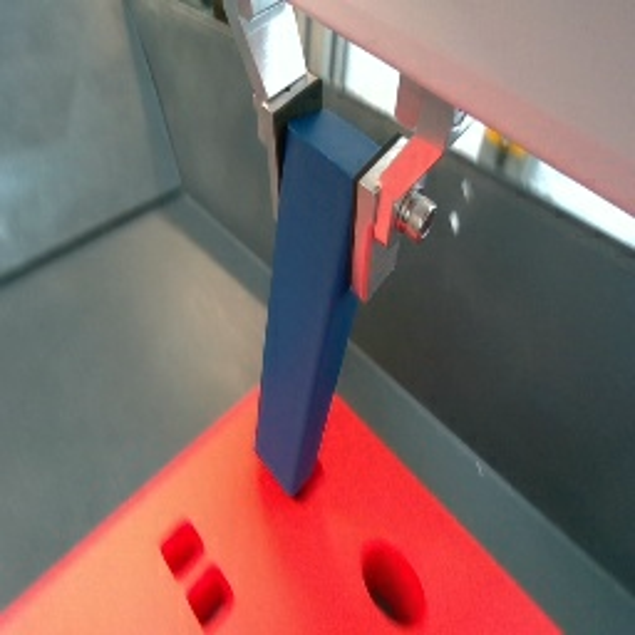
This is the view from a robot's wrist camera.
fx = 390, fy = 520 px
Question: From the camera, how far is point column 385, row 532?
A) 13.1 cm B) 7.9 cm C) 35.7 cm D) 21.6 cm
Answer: D) 21.6 cm

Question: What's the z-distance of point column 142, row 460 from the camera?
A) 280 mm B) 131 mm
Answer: A) 280 mm

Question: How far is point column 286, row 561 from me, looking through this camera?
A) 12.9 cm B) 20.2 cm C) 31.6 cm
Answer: B) 20.2 cm

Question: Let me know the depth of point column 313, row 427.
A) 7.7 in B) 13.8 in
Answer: A) 7.7 in

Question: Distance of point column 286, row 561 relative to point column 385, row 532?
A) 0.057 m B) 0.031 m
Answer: A) 0.057 m

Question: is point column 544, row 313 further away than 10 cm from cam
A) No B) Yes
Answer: B) Yes

